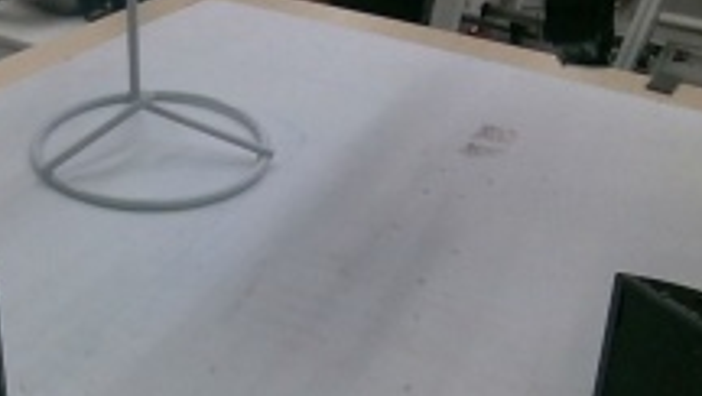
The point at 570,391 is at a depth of 0.28 m.
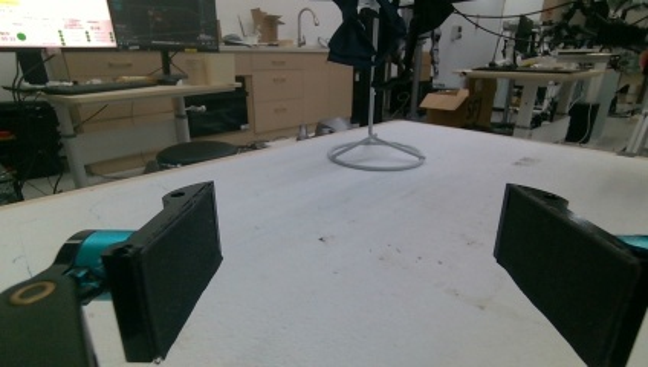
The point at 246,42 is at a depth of 3.03 m.
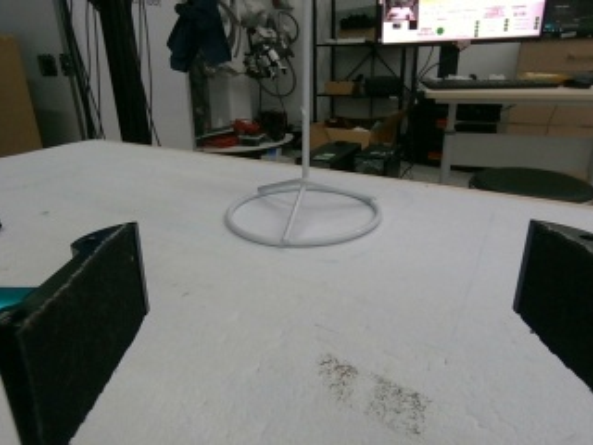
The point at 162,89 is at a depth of 2.53 m.
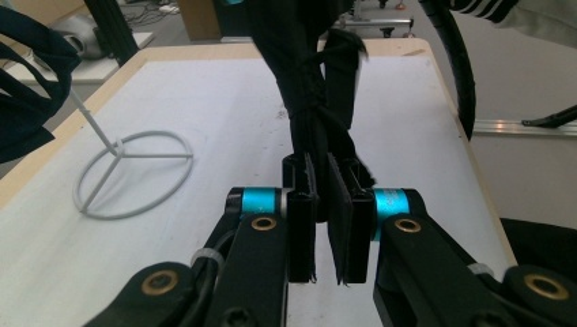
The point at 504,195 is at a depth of 0.97 m.
